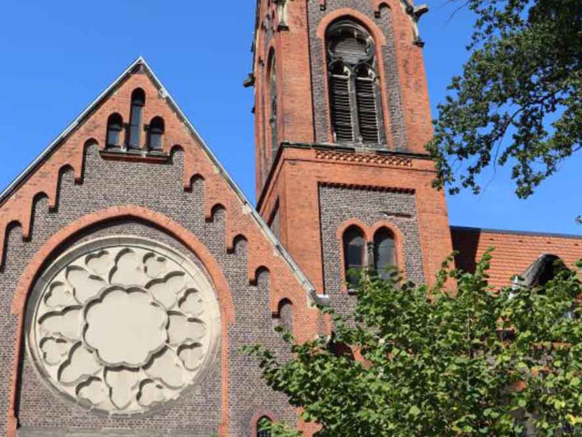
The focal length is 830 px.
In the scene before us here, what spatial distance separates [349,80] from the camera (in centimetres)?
2474

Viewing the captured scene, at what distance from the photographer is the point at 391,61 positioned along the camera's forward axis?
82.4 ft

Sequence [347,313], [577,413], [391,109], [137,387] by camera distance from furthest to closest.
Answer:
1. [391,109]
2. [347,313]
3. [137,387]
4. [577,413]

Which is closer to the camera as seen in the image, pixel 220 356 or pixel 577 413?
pixel 577 413

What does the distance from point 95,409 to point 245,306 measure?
373 centimetres

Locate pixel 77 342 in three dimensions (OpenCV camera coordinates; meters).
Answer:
(-4.35, 2.54, 16.98)

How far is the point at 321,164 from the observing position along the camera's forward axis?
888 inches

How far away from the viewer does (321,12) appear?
25.5m

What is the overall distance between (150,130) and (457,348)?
32.6 feet

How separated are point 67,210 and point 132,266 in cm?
188

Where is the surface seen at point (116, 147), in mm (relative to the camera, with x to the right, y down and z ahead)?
(-4041, -1641, 19309)

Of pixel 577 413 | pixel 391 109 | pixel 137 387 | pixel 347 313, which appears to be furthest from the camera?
pixel 391 109

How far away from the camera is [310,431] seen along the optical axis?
17216mm

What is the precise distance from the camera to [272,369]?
14.3 meters

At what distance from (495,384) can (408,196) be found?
10948mm

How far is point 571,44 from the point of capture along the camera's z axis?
17.9m

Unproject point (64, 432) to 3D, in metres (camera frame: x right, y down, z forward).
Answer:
(-4.32, 4.07, 15.88)

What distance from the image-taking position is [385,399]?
12577 mm

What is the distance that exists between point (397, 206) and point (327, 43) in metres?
5.99

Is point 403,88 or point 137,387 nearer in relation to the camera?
point 137,387

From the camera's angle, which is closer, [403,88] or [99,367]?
[99,367]

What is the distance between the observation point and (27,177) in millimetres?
18148

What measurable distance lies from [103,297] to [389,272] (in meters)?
6.89
